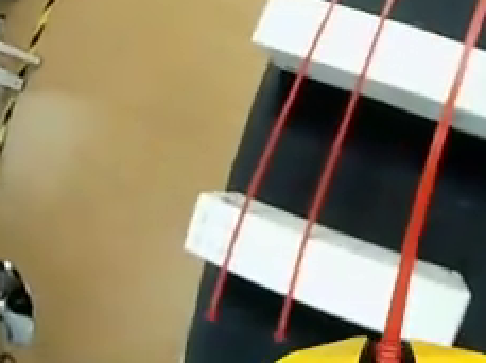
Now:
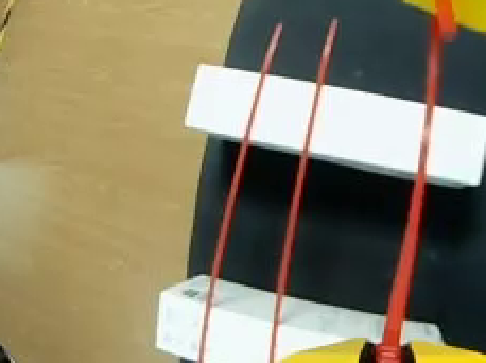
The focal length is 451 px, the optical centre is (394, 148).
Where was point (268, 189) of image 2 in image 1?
[316, 121]
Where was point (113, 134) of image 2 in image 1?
[165, 78]
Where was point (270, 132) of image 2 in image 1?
[330, 57]
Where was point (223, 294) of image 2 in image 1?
[259, 208]
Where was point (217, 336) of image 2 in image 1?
[246, 242]
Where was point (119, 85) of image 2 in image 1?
[177, 33]
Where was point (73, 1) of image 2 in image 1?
out of view
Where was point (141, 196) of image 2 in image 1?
[183, 140]
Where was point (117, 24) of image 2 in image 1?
out of view
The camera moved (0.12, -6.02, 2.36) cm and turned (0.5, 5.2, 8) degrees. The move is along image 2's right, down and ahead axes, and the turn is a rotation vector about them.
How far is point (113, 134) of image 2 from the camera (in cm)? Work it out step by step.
Match in image 1: (165, 78)
Lens distortion: too large to triangulate
Depth ≈ 126.6 cm
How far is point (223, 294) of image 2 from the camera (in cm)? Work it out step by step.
Match in image 1: (259, 208)
Lens distortion: too large to triangulate
Depth ≈ 42.9 cm
